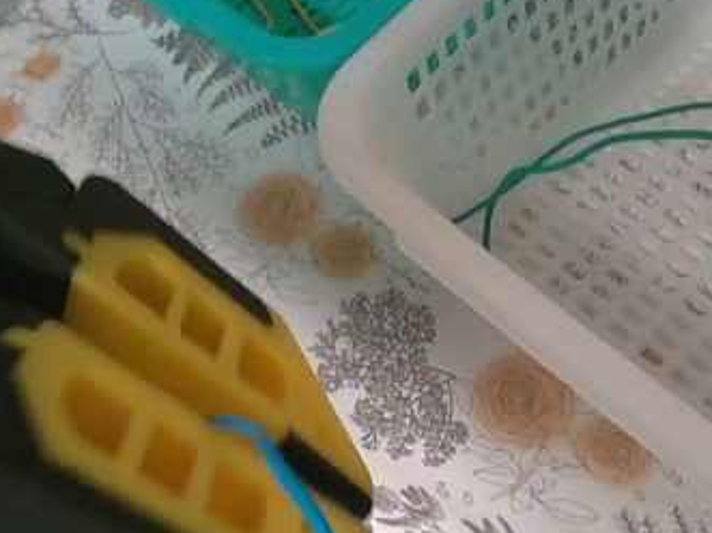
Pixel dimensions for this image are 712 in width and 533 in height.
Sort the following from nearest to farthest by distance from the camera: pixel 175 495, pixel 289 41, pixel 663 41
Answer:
1. pixel 175 495
2. pixel 289 41
3. pixel 663 41

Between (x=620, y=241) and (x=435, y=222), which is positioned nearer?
(x=435, y=222)

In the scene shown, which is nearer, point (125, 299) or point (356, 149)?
point (125, 299)

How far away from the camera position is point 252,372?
0.457 ft

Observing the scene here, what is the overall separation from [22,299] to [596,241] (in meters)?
0.291

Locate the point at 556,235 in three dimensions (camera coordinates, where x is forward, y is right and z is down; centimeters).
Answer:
(37.0, 8.7, -1.3)

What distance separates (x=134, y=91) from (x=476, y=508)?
0.926ft

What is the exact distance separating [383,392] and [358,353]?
0.84 inches

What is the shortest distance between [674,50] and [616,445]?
19.7 cm

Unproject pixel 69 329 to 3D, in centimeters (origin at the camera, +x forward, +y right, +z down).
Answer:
(12.1, -4.2, 0.9)

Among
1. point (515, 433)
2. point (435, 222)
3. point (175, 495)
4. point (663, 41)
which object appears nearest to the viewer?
point (175, 495)

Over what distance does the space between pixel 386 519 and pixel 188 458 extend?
230 mm

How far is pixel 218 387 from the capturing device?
125 millimetres

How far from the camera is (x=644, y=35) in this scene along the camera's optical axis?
402mm

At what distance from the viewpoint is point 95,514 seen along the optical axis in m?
0.095

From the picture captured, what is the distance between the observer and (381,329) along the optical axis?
1.206 ft

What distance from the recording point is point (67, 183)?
0.433ft

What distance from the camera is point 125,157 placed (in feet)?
1.424

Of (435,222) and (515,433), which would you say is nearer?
(435,222)

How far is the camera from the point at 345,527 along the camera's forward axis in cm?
12.7

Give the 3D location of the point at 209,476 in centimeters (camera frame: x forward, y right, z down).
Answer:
(11.2, -2.0, 2.9)

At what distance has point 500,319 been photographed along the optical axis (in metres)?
0.252

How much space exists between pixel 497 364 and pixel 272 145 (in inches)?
6.29
